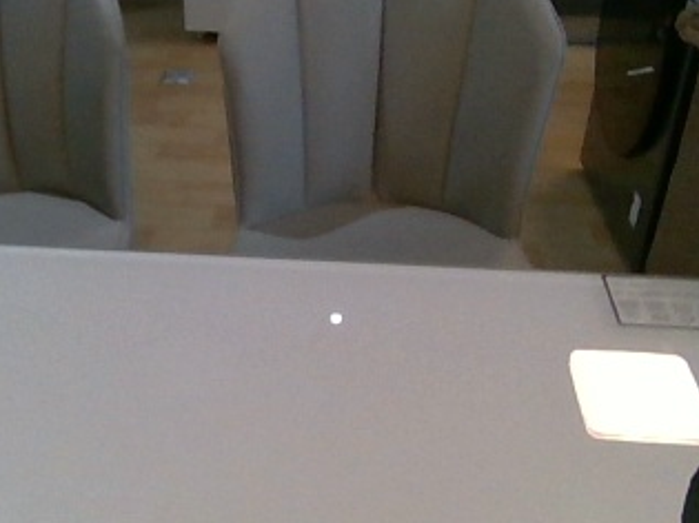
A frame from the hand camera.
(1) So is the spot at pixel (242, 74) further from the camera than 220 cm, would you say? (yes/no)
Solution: no
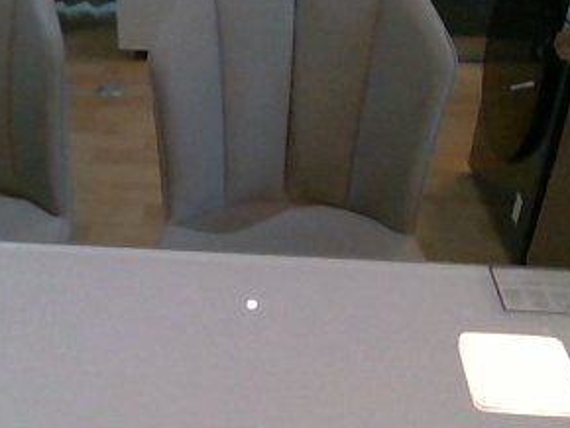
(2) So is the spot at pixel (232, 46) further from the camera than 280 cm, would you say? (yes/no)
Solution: no
